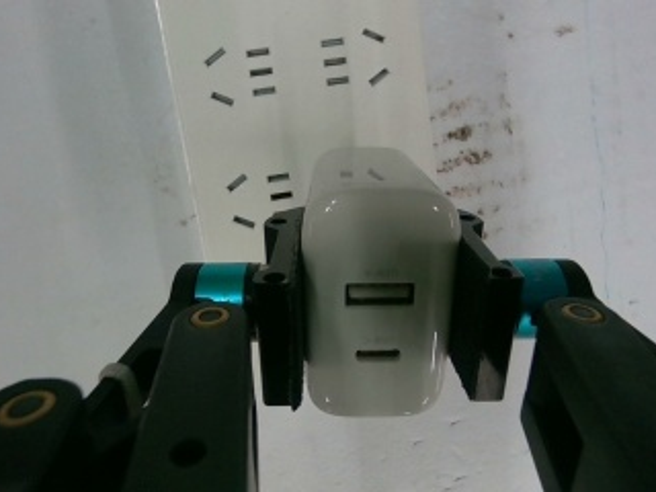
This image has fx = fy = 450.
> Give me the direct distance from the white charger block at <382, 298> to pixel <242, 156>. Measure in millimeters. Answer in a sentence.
distance from the white charger block at <382, 298> to pixel <242, 156> is roughly 84 mm
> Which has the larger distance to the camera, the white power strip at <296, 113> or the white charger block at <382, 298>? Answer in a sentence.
For the white power strip at <296, 113> versus the white charger block at <382, 298>, the deeper object is the white power strip.
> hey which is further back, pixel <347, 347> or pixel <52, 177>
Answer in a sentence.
Measured from the camera, the farther of pixel <347, 347> and pixel <52, 177> is pixel <52, 177>.
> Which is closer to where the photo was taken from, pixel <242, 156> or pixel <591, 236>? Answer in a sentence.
In the comparison between pixel <242, 156> and pixel <591, 236>, the closer to the camera is pixel <242, 156>.
